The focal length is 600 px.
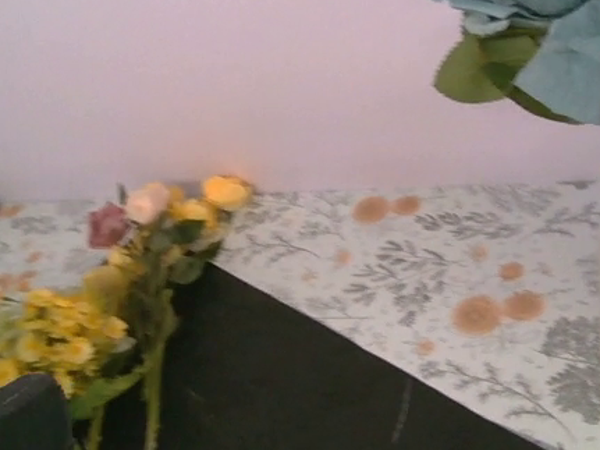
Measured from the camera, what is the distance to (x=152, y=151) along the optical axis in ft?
2.431

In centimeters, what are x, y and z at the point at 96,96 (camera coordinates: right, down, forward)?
(-23.2, -14.8, 69.5)

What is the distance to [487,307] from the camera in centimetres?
51.3

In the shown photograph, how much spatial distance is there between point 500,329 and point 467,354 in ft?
0.116

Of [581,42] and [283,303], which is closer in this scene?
[581,42]

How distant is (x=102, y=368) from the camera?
534mm

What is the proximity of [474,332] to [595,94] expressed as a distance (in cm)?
32.8

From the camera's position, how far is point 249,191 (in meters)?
0.717

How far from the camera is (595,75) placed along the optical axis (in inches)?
8.03

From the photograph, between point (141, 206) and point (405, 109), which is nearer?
point (405, 109)

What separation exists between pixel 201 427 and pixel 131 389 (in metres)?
0.095

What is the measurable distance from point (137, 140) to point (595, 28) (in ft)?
2.023

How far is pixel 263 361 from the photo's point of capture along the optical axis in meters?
0.561

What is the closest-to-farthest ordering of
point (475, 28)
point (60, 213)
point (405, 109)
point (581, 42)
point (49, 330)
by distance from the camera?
point (581, 42) → point (475, 28) → point (49, 330) → point (405, 109) → point (60, 213)

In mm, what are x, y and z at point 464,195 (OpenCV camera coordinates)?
(171, -31, 611)

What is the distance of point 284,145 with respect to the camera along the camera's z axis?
66.1 centimetres

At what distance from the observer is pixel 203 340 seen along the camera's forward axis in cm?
60.5

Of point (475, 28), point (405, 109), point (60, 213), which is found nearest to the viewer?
point (475, 28)

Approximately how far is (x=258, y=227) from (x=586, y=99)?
0.507 meters

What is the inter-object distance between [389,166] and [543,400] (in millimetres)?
288

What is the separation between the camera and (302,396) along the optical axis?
521 mm

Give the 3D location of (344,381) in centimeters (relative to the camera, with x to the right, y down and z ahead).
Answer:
(3.9, 13.2, 51.6)

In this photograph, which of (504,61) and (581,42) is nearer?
(581,42)
